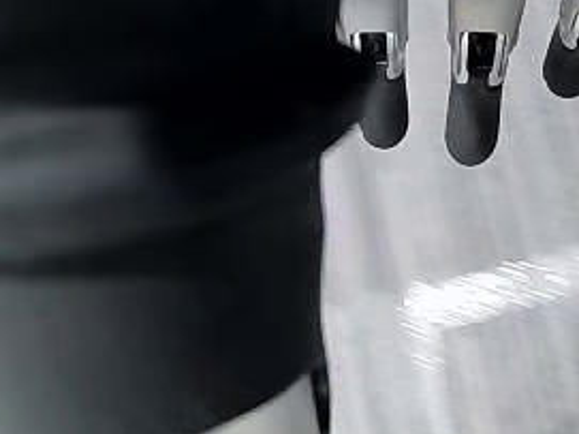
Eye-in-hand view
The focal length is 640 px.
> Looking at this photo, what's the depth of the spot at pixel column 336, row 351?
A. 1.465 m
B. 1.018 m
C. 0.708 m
C.
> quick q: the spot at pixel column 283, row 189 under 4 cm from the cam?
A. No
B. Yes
A.
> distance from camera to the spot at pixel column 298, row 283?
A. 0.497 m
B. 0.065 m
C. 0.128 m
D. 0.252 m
B.
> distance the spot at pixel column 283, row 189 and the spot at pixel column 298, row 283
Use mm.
11 mm
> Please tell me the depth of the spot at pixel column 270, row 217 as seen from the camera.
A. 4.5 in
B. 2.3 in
B.
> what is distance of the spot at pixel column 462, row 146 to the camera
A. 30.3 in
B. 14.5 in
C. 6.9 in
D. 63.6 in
C.
